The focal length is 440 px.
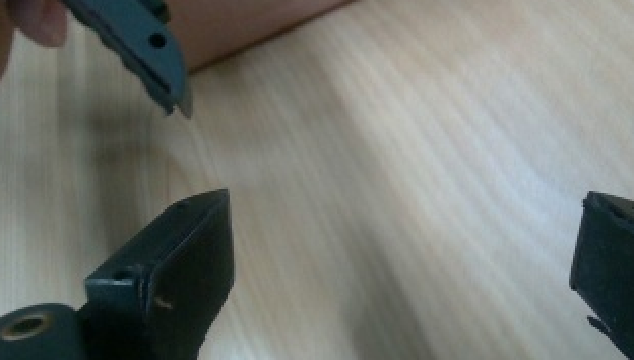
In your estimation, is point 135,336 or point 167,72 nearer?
point 135,336

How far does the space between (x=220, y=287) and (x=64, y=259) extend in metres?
0.138

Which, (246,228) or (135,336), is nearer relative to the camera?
(135,336)

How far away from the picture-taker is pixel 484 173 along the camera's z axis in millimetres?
156

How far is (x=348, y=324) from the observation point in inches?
5.64

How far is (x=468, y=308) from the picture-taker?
0.441 feet

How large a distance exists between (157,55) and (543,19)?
0.165 metres

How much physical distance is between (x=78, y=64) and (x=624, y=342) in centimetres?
28.0

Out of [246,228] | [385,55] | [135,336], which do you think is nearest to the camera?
[135,336]

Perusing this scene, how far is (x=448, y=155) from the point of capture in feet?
0.539

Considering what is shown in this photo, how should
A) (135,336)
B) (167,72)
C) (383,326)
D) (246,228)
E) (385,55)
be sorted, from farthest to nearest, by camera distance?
1. (385,55)
2. (246,228)
3. (383,326)
4. (167,72)
5. (135,336)

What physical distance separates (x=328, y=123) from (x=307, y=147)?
0.046 feet

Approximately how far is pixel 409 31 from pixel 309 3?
5.1 cm

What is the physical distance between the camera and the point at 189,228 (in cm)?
7.7

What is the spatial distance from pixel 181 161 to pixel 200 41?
2.29 inches

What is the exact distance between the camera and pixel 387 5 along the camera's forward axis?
217mm

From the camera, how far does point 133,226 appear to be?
0.628 ft

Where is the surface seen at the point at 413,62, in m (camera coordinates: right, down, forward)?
(0.043, -0.052, 0.193)

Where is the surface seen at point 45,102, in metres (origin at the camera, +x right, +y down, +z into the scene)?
(-0.144, -0.041, 0.251)

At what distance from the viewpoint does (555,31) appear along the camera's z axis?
179 mm

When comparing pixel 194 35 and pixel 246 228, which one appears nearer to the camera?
pixel 246 228

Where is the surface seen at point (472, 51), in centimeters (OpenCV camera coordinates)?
(6.7, -5.5, 18.6)

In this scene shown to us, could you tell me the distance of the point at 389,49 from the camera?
0.201 meters
